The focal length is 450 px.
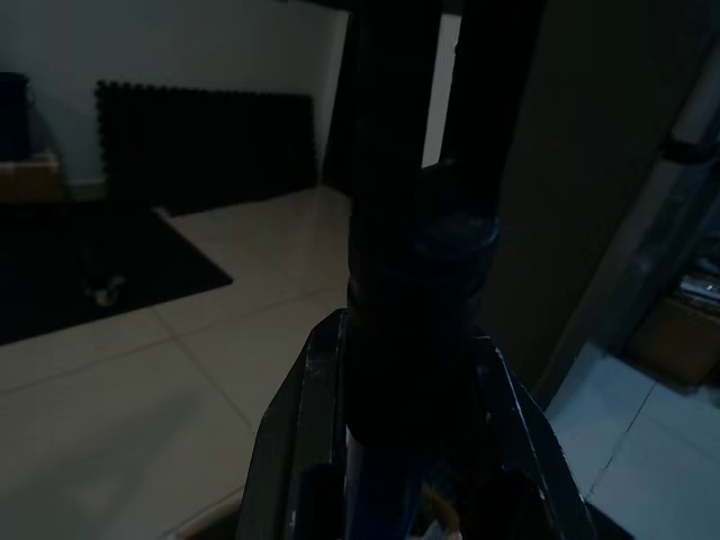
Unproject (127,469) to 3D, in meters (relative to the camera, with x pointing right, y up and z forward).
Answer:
(-0.455, -0.387, 0.859)

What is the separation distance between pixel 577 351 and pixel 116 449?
3.430 ft

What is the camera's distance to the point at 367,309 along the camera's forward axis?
0.232ft

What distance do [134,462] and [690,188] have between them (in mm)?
1335

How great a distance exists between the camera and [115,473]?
84.9cm

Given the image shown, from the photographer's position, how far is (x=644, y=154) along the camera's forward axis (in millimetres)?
899

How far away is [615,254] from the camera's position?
96.9 centimetres

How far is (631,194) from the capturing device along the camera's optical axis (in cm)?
92.5

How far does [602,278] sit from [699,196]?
0.38 metres

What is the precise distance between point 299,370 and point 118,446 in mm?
1015

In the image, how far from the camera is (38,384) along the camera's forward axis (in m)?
0.99

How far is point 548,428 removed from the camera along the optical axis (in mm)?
69

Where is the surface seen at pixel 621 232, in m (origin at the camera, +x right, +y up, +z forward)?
(0.572, 0.087, 0.955)

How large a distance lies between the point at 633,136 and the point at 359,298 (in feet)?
3.44

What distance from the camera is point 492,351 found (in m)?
0.08

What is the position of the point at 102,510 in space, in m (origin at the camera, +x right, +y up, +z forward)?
(-0.470, -0.436, 0.801)

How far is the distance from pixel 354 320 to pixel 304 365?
0.01 metres

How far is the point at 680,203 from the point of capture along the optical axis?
3.267 feet
